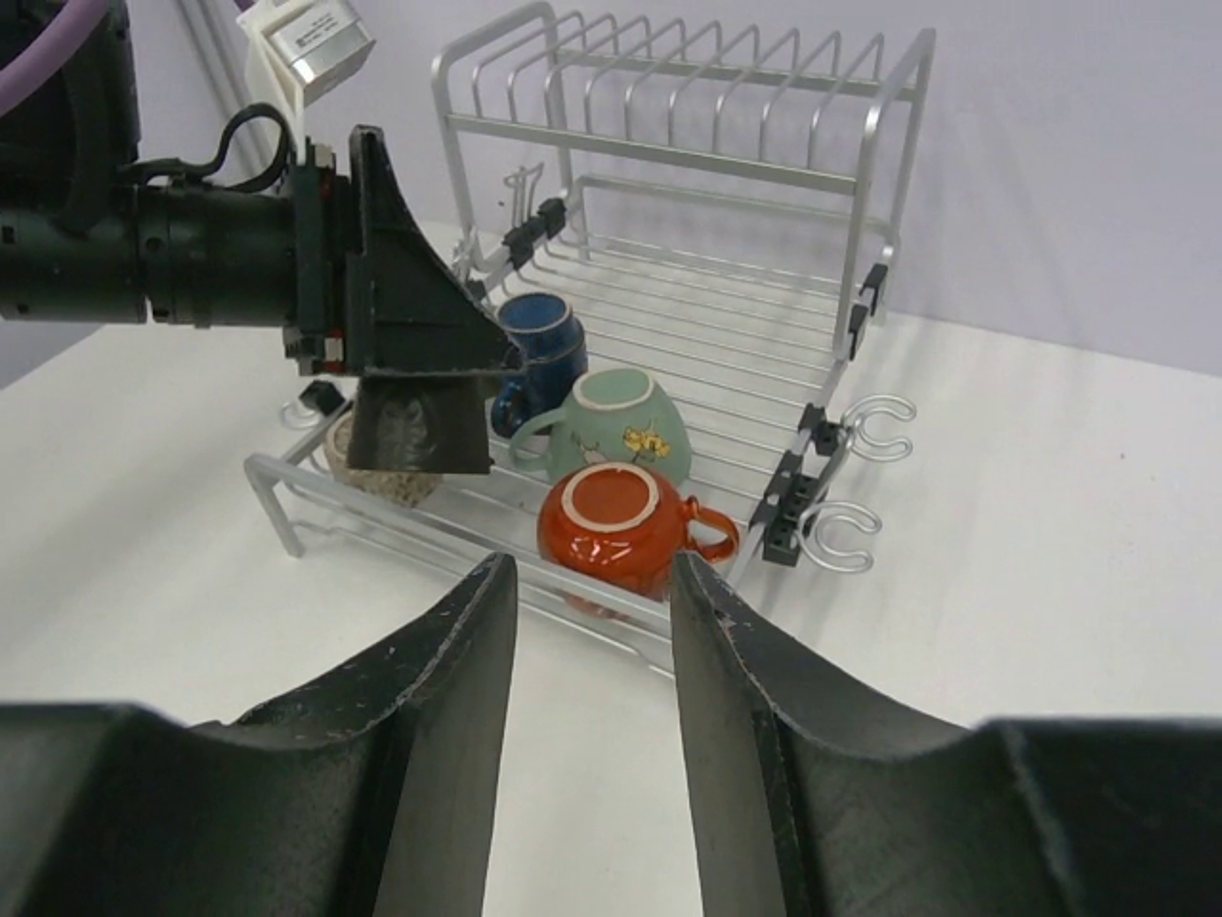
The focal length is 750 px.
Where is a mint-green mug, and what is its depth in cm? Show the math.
Location: (617, 415)
Opposite edges: (528, 422), (685, 426)
Span in pixels = √((685 - 528)² + (426 - 422)²) = 157 px
True span ≈ 9.7 cm
Distance from the camera = focal length × true span / span in pixels = 750 × 9.7 / 157 = 46.3 cm
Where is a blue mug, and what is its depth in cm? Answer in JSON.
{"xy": [537, 319], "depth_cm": 47.4}
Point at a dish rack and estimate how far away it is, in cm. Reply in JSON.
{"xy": [625, 115], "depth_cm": 62.7}
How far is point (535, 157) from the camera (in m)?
0.737
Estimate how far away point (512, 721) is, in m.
0.416
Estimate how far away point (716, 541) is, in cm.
44.0
